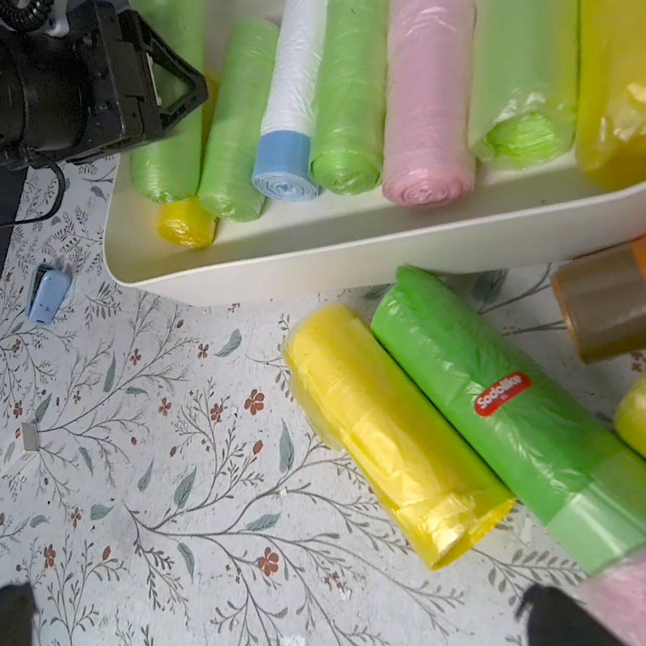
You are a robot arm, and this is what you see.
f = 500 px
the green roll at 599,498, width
4.2 centimetres.
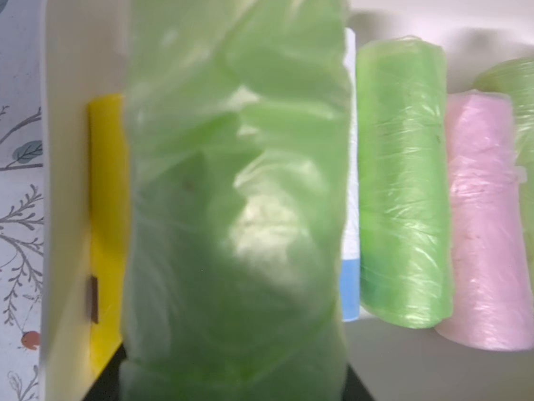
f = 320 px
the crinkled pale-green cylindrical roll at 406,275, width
4.5 centimetres.
